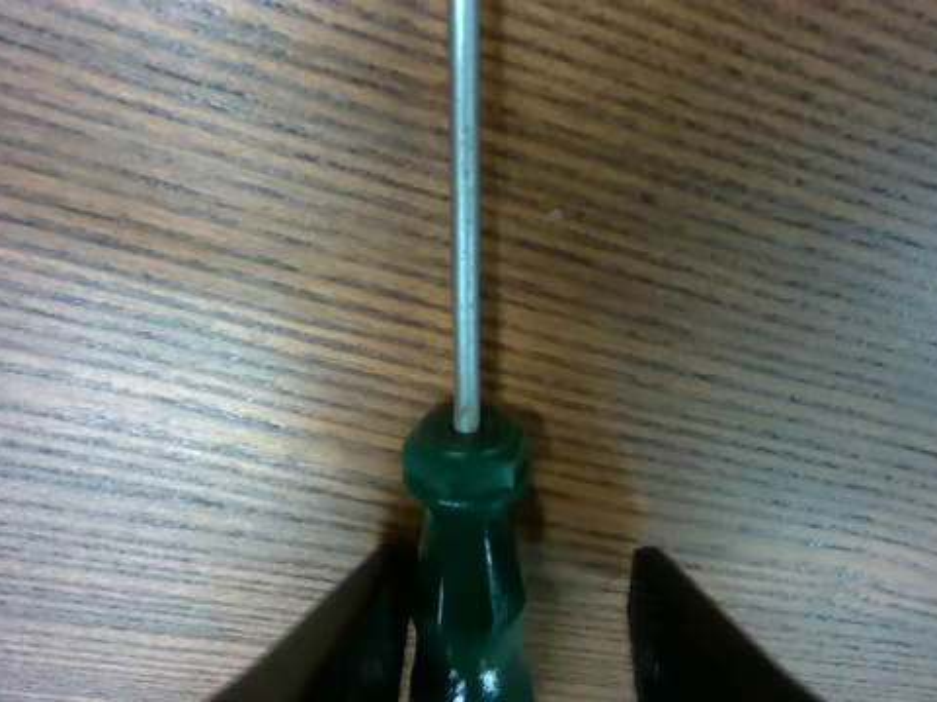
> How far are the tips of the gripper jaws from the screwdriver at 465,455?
It's 27 mm.
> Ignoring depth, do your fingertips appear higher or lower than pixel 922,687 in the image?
The fingertips are higher in the image.
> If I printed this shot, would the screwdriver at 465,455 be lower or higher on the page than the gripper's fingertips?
The screwdriver at 465,455 is higher in the shot.
